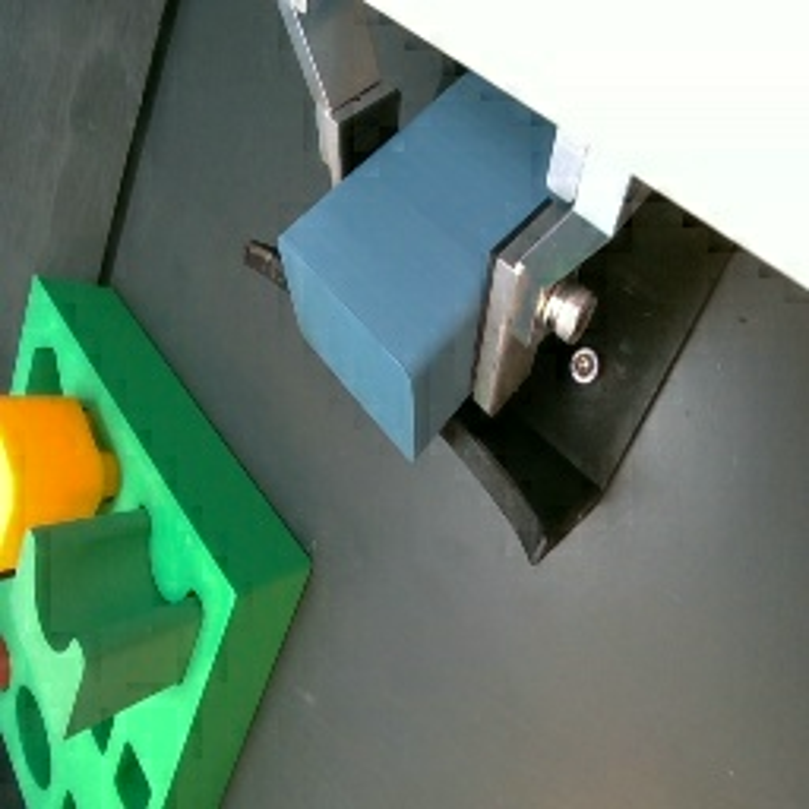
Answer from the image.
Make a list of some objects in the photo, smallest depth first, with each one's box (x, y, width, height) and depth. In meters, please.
black plastic bracket: [442, 199, 291, 364]; 0.179 m
green shape sorter board: [0, 278, 310, 531]; 0.199 m
yellow block: [0, 398, 120, 174]; 0.230 m

